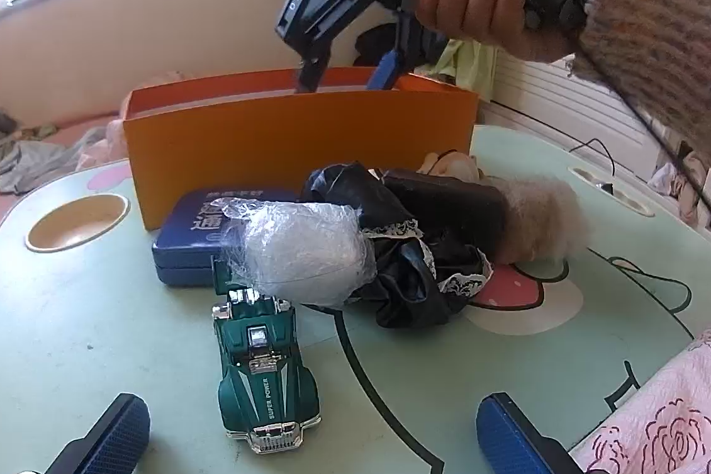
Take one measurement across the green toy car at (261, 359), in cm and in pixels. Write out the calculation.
True size: about 4.9 cm
Opposite edges: (249, 288), (277, 451)
Size in pixels = sqrt((277 - 249)^2 + (451 - 288)^2) = 165 px
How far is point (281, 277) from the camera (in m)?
0.112
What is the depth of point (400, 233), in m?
0.138
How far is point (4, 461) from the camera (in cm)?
9.0
